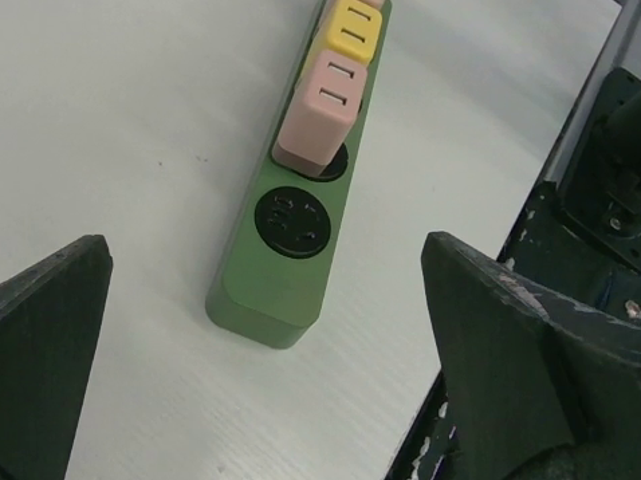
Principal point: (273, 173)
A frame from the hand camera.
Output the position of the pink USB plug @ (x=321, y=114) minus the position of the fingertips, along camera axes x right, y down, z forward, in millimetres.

(22, -44, 97)

